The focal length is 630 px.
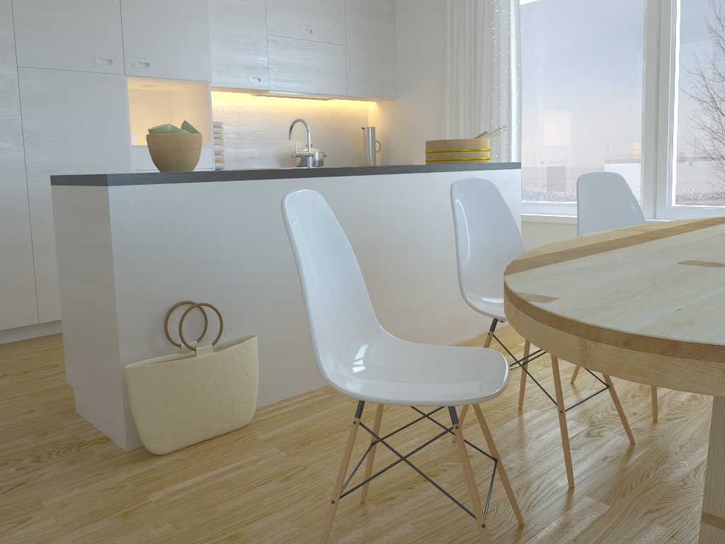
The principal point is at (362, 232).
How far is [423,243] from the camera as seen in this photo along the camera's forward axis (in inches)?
123

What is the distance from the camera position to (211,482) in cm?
193

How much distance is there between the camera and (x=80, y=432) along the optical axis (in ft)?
7.62

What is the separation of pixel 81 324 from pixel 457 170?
1924 millimetres

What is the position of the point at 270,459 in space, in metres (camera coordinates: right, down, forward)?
(-0.31, 0.75, 2.07)

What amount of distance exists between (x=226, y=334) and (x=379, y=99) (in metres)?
3.76

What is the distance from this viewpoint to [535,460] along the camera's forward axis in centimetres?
201

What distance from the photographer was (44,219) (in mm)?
3602

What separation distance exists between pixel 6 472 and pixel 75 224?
0.86 meters

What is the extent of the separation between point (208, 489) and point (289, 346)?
791mm

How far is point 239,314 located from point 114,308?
48 centimetres

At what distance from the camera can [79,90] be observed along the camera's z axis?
145 inches

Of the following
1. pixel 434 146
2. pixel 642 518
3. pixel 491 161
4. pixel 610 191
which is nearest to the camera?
pixel 642 518

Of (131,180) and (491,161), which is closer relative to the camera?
(131,180)

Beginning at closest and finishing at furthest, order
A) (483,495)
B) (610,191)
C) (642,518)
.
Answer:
(642,518)
(483,495)
(610,191)

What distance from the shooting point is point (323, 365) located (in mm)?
1341

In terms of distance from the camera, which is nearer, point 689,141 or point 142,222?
point 142,222

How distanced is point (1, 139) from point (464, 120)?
3307 mm

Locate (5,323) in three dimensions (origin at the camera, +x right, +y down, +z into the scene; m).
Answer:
(-1.99, 0.51, 3.50)

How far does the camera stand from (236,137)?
5.09 metres

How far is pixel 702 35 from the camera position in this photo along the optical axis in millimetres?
3912

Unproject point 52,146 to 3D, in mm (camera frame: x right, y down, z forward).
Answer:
(-1787, -496, 3606)

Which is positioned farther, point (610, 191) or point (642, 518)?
point (610, 191)
